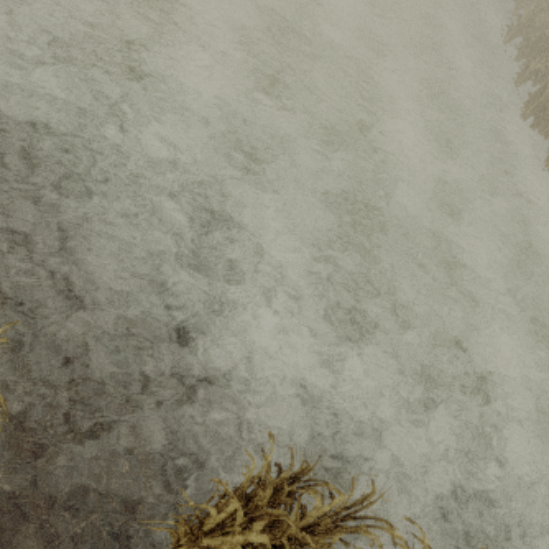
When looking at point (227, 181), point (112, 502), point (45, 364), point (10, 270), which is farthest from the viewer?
point (227, 181)

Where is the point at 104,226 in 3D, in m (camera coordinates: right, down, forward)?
(-2.05, -0.56, 6.29)

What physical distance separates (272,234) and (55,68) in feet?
12.4

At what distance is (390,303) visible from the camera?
28.3 feet

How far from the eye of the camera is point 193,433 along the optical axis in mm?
5391

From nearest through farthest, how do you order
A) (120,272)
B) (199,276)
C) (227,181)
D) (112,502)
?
(112,502), (120,272), (199,276), (227,181)

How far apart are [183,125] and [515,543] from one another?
302 inches

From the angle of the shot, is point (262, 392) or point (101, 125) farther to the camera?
point (101, 125)

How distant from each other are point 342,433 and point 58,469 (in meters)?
3.45

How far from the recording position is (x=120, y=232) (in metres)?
6.37

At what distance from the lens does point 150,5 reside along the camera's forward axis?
9636 millimetres

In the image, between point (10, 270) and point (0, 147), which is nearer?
point (10, 270)

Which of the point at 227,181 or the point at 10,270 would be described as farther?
the point at 227,181

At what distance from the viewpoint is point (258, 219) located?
7.97 metres

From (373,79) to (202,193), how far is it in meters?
7.43

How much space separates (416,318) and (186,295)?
4.21 metres

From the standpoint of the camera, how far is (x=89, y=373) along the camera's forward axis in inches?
202

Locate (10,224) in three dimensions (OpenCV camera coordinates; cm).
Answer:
(-285, -52, 560)

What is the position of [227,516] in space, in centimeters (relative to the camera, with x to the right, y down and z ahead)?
(-36, 186, 388)

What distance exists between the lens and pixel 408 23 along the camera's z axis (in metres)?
16.8

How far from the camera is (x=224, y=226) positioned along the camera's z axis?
747cm

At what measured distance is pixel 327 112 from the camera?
11.1m

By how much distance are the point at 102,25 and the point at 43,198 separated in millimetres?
3941
